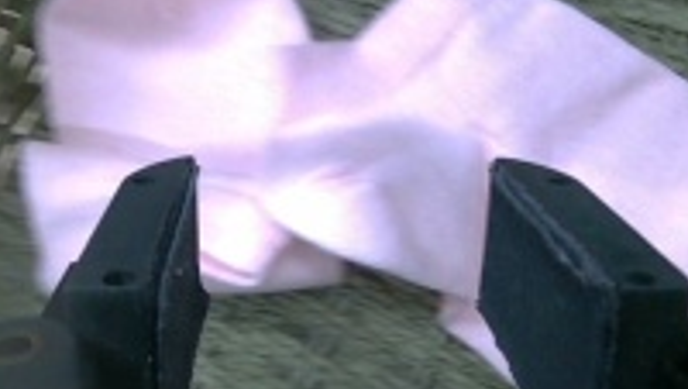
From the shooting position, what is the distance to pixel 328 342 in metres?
0.184

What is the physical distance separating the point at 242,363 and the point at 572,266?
0.403ft

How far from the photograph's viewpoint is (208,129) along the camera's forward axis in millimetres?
202

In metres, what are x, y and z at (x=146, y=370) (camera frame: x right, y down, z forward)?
(-0.019, 0.017, 0.072)

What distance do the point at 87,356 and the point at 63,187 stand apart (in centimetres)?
12.5

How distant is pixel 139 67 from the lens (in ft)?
0.691

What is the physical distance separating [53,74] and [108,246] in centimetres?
14.3

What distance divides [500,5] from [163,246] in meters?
0.127

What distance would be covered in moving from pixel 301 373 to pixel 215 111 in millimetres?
73

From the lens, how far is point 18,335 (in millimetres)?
68

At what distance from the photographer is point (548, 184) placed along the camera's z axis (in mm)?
98

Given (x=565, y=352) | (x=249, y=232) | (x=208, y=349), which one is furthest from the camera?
(x=208, y=349)

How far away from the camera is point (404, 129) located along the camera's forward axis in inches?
6.91

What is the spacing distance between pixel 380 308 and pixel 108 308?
118 millimetres

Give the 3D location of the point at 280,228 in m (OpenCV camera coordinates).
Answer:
(-0.014, 0.007, 0.163)

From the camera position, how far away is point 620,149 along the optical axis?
0.173 meters

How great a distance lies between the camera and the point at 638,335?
7.4cm

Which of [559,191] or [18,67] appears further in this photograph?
[18,67]

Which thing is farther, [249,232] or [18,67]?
[18,67]

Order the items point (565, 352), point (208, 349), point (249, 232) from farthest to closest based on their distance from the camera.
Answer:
point (208, 349) → point (249, 232) → point (565, 352)

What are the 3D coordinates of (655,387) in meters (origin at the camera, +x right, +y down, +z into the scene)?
(0.030, 0.019, 0.076)

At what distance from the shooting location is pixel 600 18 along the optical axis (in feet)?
0.616
